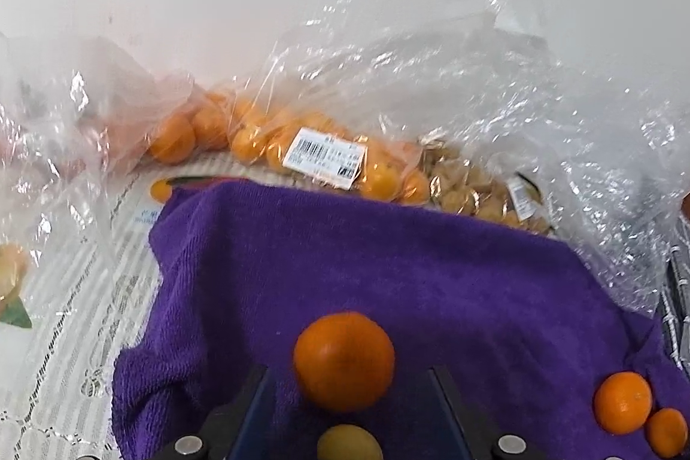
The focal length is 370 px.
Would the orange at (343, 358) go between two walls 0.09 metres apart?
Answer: yes
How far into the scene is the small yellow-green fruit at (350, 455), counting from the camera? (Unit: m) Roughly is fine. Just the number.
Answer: 0.12
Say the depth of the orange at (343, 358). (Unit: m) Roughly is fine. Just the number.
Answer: 0.13
